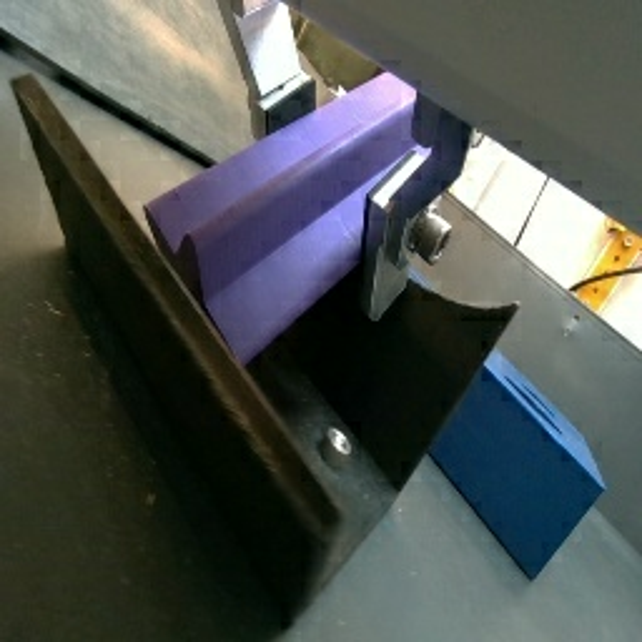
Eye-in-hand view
Depth of the surface at (304,512) from the viewer, in mm?
=> ~60 mm.
Range to the surface at (16,94), in mm?
=> ~102 mm.
Distance of the surface at (294,369) from the lens, in mm?
=> ~164 mm.
Report the depth value at the surface at (53,347). Measure in mm.
=> ~100 mm.
Let me know how far beyond the surface at (309,384) the surface at (608,392) sits along the viewing direction. Measure in mm.
=> ~309 mm.
How far back from the lens is the surface at (154,176), in mm?
=> ~254 mm.
